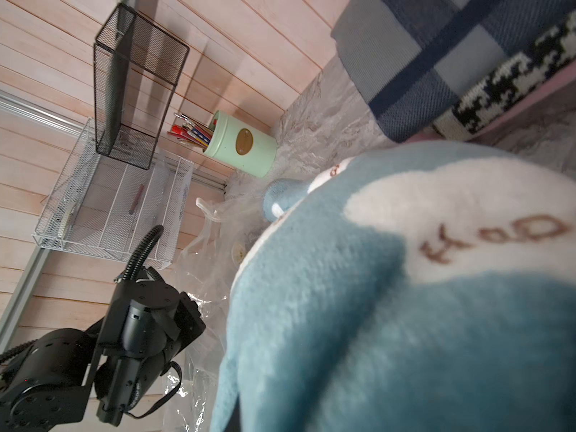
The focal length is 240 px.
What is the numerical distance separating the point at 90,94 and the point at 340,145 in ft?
2.207

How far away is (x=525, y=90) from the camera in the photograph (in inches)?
7.44

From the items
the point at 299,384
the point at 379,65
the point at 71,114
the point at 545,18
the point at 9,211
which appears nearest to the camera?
the point at 299,384

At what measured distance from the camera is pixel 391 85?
8.69 inches

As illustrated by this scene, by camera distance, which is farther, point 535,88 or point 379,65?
point 379,65

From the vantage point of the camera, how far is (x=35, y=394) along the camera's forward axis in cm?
20.8

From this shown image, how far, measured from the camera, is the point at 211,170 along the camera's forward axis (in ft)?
2.900

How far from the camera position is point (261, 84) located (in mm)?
592

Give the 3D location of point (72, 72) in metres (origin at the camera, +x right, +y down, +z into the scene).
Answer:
(-0.531, -0.329, 0.563)

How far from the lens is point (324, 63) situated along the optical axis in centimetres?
53.4

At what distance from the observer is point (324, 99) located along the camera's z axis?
478 mm

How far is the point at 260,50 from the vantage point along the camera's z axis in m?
0.522

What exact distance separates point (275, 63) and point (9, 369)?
615 mm

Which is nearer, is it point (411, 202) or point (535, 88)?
point (411, 202)

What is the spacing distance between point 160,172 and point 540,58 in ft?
2.691

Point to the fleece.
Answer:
(412, 298)

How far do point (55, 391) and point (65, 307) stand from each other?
512 mm

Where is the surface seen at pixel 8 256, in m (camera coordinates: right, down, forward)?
(-0.677, 0.091, 0.550)
